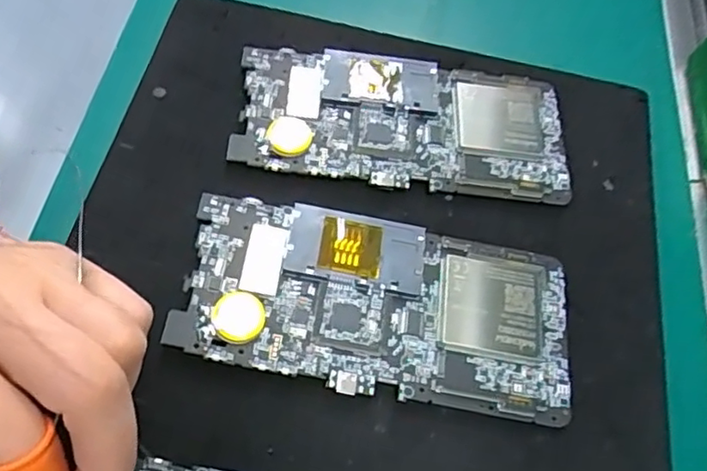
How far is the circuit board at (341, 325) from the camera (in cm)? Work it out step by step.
Edge pixels: (168, 312), (571, 392)
Real size ≈ 16.4 cm
Size in pixels = sqrt((571 - 168)^2 + (392 - 312)^2) = 411 px
Focal length ≈ 610 px
Depth = focal length * real size / size in pixels = 610 * 16.4 / 411 = 24.3 cm
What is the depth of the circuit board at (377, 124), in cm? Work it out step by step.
Edge pixels: (243, 107), (566, 148)
Real size ≈ 15.2 cm
Size in pixels = sqrt((566 - 243)^2 + (148 - 107)^2) = 326 px
Depth = focal length * real size / size in pixels = 610 * 15.2 / 326 = 28.4 cm
